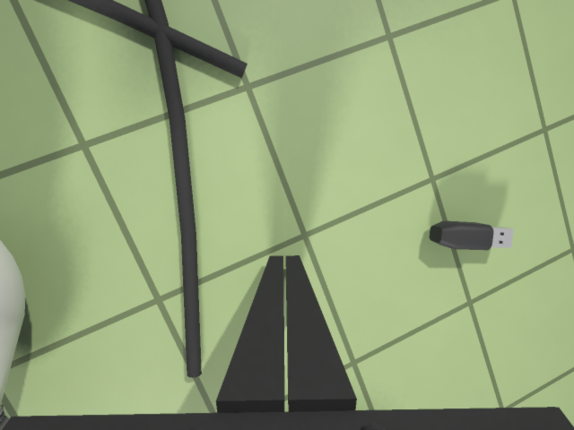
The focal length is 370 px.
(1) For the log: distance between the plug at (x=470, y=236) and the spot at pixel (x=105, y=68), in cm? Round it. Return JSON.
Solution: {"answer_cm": 14}
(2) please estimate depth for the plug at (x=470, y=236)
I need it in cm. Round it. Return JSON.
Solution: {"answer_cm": 15}
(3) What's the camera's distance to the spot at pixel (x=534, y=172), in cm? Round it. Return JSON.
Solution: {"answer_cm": 17}
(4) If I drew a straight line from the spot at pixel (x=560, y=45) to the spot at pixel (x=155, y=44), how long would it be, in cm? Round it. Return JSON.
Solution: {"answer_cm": 17}
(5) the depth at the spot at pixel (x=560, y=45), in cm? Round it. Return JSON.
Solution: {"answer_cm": 16}
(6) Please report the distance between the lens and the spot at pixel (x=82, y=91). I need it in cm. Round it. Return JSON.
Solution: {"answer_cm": 12}
